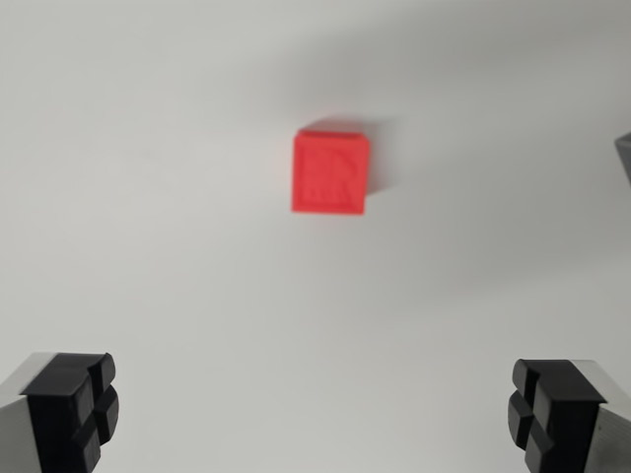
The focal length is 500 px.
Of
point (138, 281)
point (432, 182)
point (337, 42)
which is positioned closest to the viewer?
point (337, 42)

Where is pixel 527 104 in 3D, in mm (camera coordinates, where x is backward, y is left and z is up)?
(-391, -160, 104)

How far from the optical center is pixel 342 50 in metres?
0.382

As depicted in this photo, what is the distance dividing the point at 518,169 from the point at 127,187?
321 mm

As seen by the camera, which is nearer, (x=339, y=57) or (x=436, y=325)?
(x=339, y=57)

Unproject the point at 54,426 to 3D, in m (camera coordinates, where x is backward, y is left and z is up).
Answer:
(-0.096, 0.051, -0.036)

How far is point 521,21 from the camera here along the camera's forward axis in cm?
37.4

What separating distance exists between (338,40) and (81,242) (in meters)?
0.273

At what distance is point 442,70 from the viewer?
38.5 centimetres

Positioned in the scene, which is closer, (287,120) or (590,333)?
(287,120)

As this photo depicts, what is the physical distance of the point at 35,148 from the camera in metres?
0.410

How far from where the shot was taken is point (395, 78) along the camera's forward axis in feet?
1.271

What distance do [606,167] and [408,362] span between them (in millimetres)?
234

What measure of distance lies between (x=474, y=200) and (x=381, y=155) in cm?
8.7

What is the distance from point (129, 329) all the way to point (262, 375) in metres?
0.128

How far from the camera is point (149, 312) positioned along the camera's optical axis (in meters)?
0.451

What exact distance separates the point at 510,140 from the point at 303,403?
299 millimetres

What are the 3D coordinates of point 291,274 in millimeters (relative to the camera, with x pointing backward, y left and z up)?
(-437, 27, -32)

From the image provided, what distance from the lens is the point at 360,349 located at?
457mm

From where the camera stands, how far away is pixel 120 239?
0.431 metres

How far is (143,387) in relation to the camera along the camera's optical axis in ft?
1.554

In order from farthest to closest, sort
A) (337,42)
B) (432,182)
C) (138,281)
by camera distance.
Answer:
(138,281) > (432,182) > (337,42)

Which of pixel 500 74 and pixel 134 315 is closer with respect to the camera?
pixel 500 74
